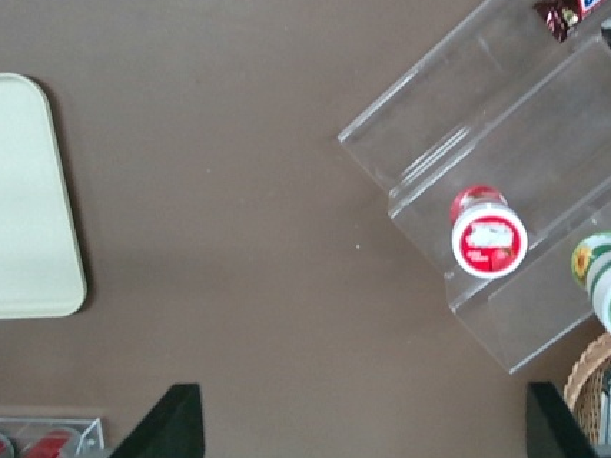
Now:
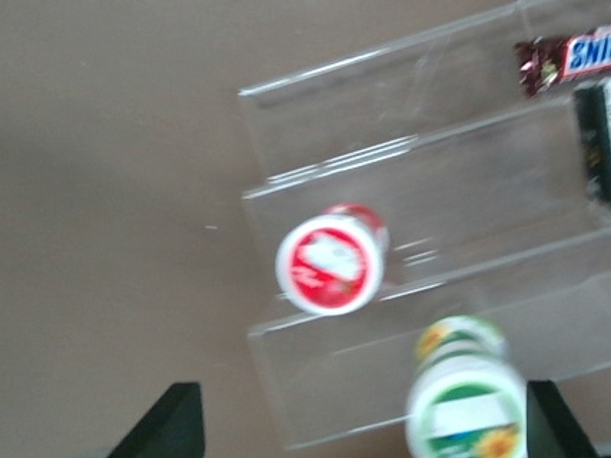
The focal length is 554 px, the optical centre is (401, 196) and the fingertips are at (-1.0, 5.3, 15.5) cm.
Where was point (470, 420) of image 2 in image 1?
out of view
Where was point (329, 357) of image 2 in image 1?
[511, 303]
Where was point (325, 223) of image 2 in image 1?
[474, 215]
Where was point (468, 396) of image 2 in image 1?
out of view
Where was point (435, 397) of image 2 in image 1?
out of view
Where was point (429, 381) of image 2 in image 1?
[604, 289]
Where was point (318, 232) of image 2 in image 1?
[473, 223]
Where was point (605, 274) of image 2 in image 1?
out of view
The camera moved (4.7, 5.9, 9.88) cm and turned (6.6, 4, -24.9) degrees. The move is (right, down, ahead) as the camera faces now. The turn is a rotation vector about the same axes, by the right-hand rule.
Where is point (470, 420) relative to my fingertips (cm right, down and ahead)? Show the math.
Match in image 1: out of view, so can't triangulate
Estimated depth ≈ 24.1 cm
Right of the camera = (x − centre x) × depth ÷ focal length = (470 − 401) × 24.1 ÷ 554 = 3.0 cm
Down from the camera = (y − centre y) × depth ÷ focal length = (420 − 196) × 24.1 ÷ 554 = 9.7 cm
Offset = (right, down, depth) − fingertips = (3.0, 9.7, 24.1) − (-1.0, 5.3, 15.5) = (4.0, 4.4, 8.6) cm
Would closing now pinch that exact spot? no
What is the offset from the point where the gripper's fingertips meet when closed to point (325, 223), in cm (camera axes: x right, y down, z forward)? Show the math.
Match in image 1: (474, 215)
Lens distortion: small
Corrected for the turn = (474, 215) rotated by (-6.6, -4, 24.9) degrees = (408, 298)
Parallax in x = 408 − 325 = 83 px
Pixels from centre = 408 − 401 = 7 px
Depth = (focal length × move right − pixels from centre × move ahead) ÷ parallax = (554 × 4.7 − 7 × 9.88) ÷ 83 = (2603.8 − 69.16) ÷ 83 = 2534.64 ÷ 83 = 30.5 cm
Right of the camera = (x − centre x) × depth ÷ focal length = (325 − 401) × 30.5 ÷ 554 = -4.2 cm
Down from the camera = (y − centre y) × depth ÷ focal length = (223 − 196) × 30.5 ÷ 554 = 1.5 cm
Offset = (right, down, depth) − fingertips = (-4.2, 1.5, 30.5) − (-1.0, 5.3, 15.5) = (-3.2, -3.8, 15.0) cm
Would closing now pinch that exact spot? no
